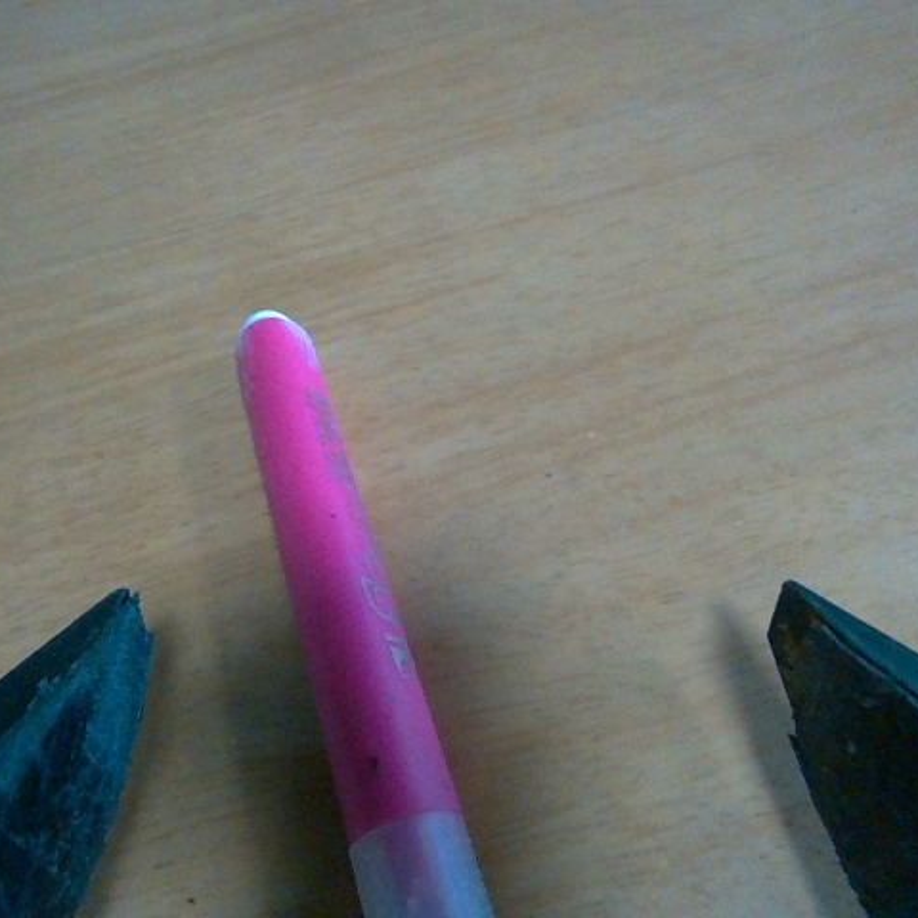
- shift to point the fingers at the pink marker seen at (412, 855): 0.6cm to the left, then 1.9cm down.
